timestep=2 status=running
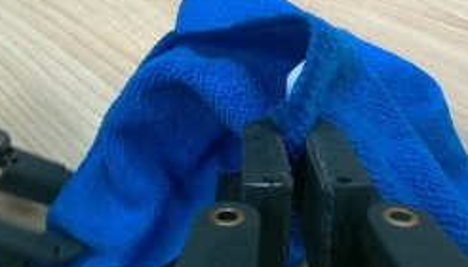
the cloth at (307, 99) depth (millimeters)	105
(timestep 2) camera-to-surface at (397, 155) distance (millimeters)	106
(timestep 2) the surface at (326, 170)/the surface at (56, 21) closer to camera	surface at (326, 170)
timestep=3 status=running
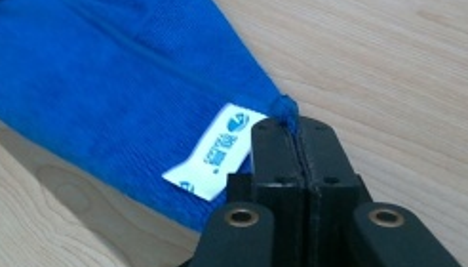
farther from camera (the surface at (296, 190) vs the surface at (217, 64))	surface at (217, 64)
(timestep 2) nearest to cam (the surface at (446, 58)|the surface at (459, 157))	surface at (459, 157)
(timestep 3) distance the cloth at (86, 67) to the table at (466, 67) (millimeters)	226
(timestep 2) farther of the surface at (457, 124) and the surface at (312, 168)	surface at (457, 124)
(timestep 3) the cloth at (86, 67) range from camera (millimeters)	254
